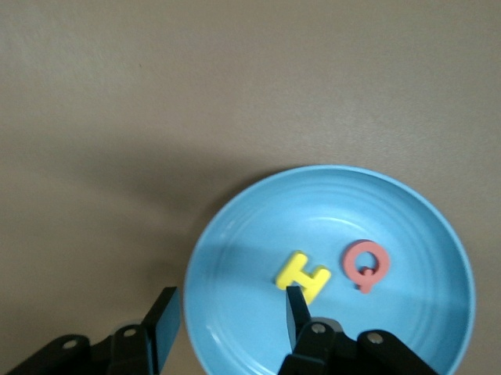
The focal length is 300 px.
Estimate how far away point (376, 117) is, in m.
0.215
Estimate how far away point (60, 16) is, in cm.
22.0
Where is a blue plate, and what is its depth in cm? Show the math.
Position in the image: (314, 210)
Opposite edges: (188, 270), (470, 269)
Size in the image = √((470 - 188)² + (270 - 269)²) = 282 px
Real size ≈ 18.9 cm
Depth = focal length × real size / size in the image = 300 × 18.9 / 282 = 20.1 cm
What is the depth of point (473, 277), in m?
0.223
